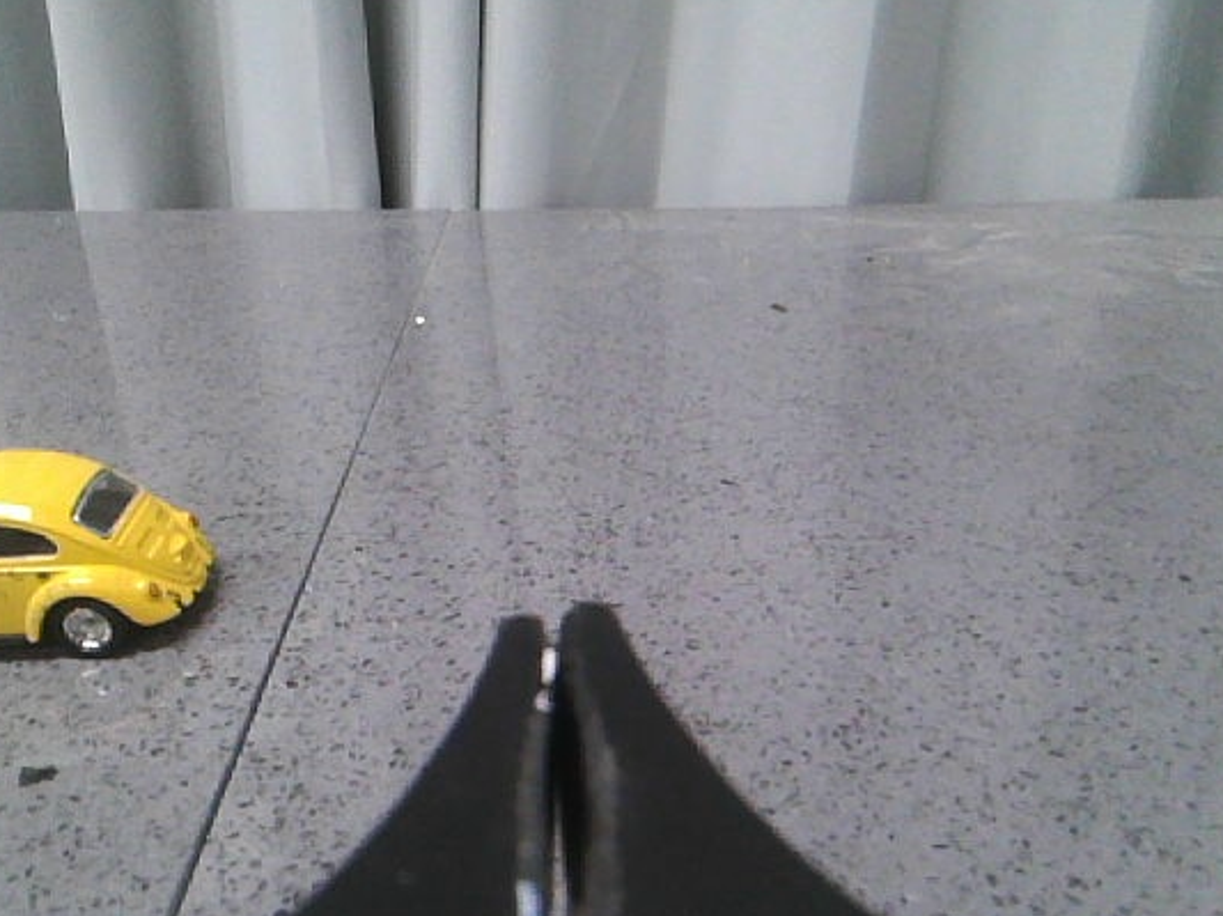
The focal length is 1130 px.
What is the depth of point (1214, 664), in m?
0.269
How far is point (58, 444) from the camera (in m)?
0.391
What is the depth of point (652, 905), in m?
0.065
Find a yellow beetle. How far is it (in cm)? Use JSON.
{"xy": [37, 545], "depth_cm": 27.1}
